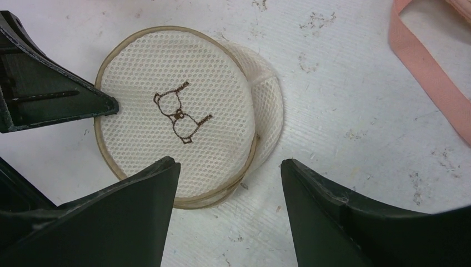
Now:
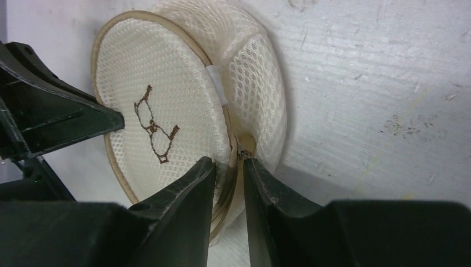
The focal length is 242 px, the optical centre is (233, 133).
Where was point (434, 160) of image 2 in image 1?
[366, 151]
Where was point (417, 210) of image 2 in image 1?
on the gripper
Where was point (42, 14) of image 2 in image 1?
[52, 16]
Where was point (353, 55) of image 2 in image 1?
[332, 99]
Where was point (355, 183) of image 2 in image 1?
[330, 163]
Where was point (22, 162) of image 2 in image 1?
out of view
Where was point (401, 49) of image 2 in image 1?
[353, 100]
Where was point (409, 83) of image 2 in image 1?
[357, 115]
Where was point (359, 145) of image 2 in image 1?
[333, 143]
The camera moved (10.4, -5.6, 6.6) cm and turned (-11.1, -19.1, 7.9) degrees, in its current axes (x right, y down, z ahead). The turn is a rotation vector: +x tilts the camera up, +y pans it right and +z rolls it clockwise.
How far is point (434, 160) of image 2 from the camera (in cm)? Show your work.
In image 1: (366, 151)
Lens distortion: small
Without the rotation = (366, 151) rotated by (11.1, 19.1, -7.9) degrees = (502, 70)
Parallax in y = 70 - 160 = -90 px
Pixels from centre = 70 - 133 = -63 px
Depth = (focal length · move down - pixels from centre · move ahead) / parallax = (242 · (-5.6) - (-63) · 6.6) / (-90) = (-1355.2 - (-415.8)) / (-90) = -939.4 / (-90) = 10.4 cm
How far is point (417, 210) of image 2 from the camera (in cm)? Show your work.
In image 1: it moves with the camera, so can't triangulate
Depth ≈ 3.3 cm
